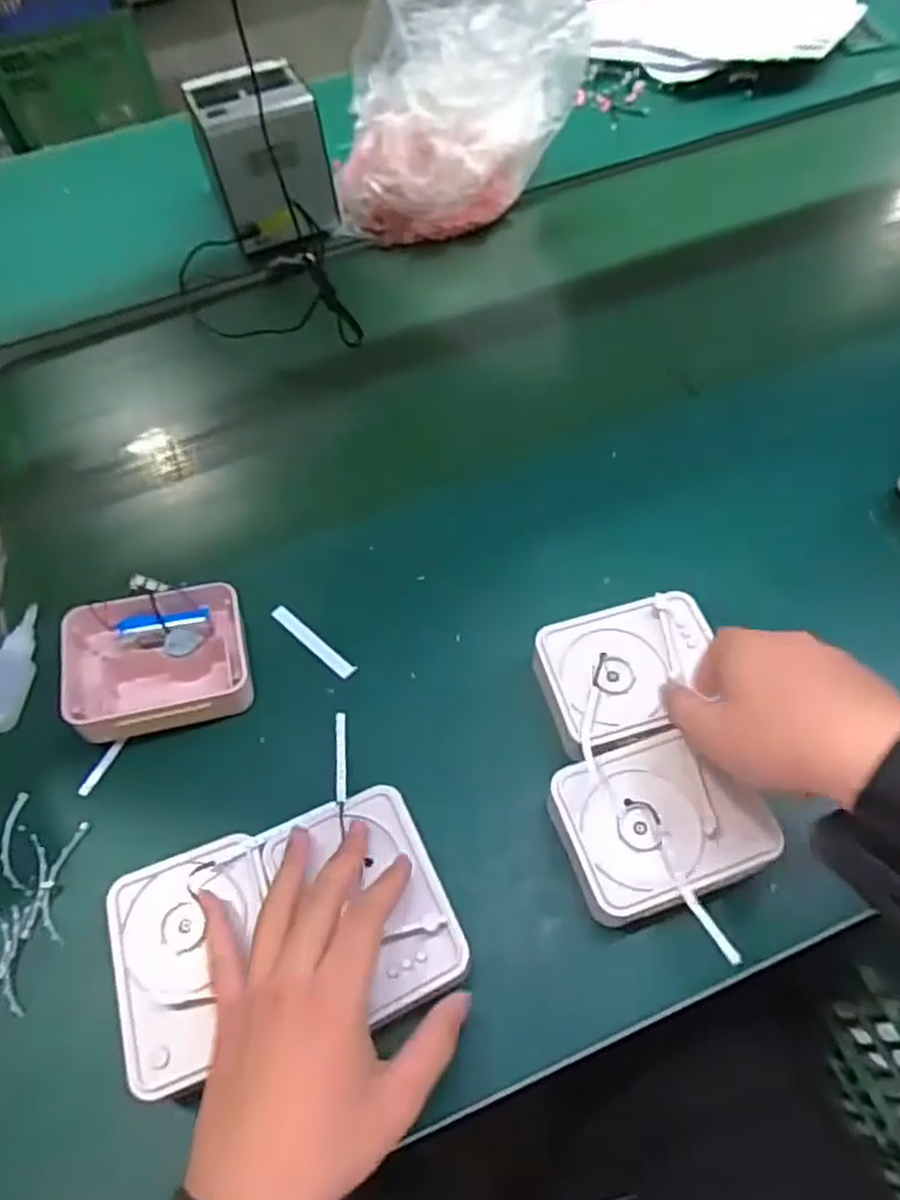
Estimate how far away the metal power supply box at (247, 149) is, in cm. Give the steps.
Endpoints: (237, 66), (296, 243)
Physical span ≈ 21.3 cm
Span in pixels = √((296 - 237)² + (243 - 66)²) = 187 px
Focal length ≈ 730 px
Depth = focal length · physical span / span in pixels = 730 · 21.3 / 187 = 83.1 cm
